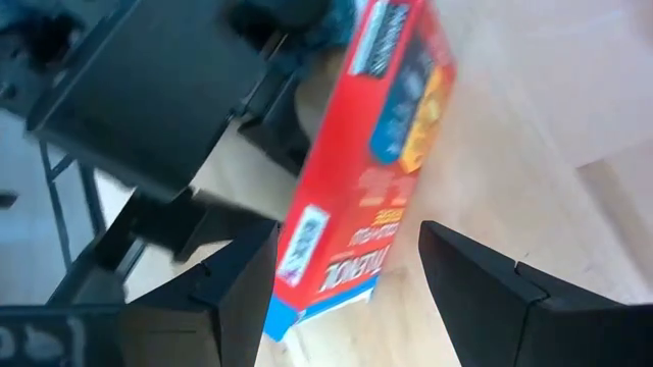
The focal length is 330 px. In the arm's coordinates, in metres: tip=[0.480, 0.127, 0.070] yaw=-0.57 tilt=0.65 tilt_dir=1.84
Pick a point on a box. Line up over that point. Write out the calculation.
Box: pixel (380, 127)
Where the gripper would land: (415, 227)
Offset right in the image ≈ 0.005 m, after correcting for the viewing angle (in raw pixels, the point is left of the landing spot)
Offset up in the image ≈ 0.039 m
Image right, in the arm's axes = (cos(yaw), sin(yaw)) = (cos(-0.57), sin(-0.57)) = (0.842, -0.540)
Image up, in the arm's axes = (-sin(yaw), cos(yaw)) = (0.540, 0.842)
Move = offset right · image right + offset up · image up = 0.005 · (0.842, -0.540) + 0.039 · (0.540, 0.842) = (0.025, 0.030) m
New position = tip + move = (0.480, 0.127) + (0.025, 0.030) = (0.505, 0.157) m
Length of the move = √(0.025² + 0.030²) = 0.039 m
Lined up already (within 0.02 m)? 0.039 ≥ 0.02, so no
